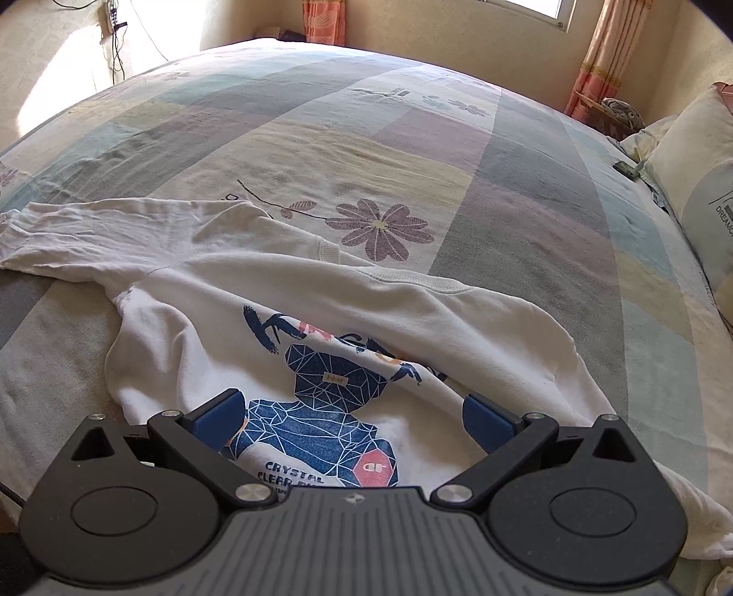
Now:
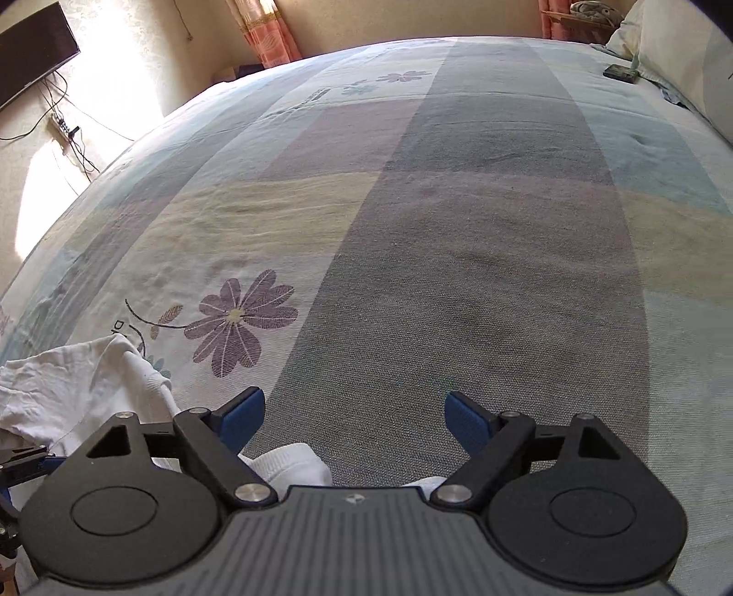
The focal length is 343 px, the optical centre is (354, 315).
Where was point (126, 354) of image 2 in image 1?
[263, 218]
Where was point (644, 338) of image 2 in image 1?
[621, 317]
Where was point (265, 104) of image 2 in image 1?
[345, 78]
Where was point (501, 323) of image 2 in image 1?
[555, 283]
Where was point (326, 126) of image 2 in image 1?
[418, 122]
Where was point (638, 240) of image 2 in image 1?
[620, 272]
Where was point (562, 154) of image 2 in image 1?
[583, 211]
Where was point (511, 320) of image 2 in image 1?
[559, 283]
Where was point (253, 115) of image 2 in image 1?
[337, 83]
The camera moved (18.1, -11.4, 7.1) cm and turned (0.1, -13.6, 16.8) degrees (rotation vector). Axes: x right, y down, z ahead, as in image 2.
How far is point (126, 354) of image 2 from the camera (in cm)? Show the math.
In image 1: (263, 218)
Lens distortion: too large to triangulate
Estimated depth ≈ 26.9 cm
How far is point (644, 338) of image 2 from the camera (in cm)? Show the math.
In image 1: (621, 317)
Lens distortion: too large to triangulate
Estimated depth ≈ 16.2 cm
